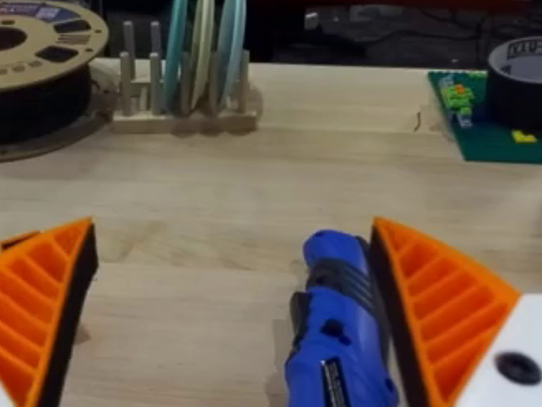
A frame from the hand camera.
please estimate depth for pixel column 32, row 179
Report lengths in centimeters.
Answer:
46.9 cm
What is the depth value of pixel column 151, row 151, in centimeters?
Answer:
51.2 cm
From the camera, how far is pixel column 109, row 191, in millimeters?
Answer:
464 mm
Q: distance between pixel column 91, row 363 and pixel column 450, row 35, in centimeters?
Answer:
283.9 cm
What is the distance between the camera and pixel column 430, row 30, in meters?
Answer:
2.921 m
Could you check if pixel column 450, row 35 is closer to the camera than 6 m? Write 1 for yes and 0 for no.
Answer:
1
